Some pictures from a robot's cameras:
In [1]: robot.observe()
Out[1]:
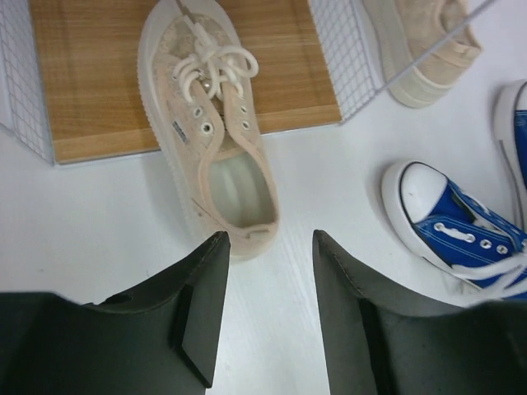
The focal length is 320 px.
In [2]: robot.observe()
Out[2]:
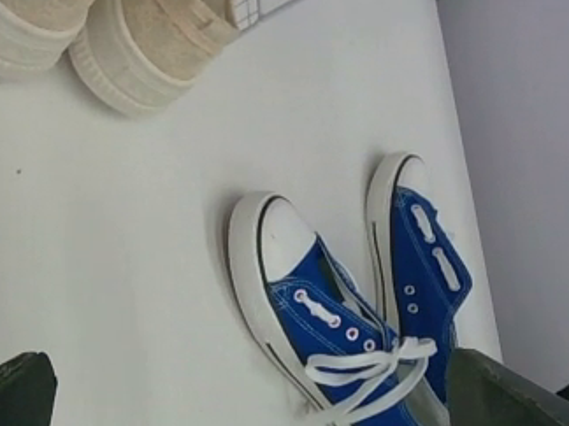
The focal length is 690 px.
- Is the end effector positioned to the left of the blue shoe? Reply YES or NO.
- YES
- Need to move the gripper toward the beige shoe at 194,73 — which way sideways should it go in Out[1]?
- left
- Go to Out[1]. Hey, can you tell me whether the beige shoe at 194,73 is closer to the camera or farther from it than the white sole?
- closer
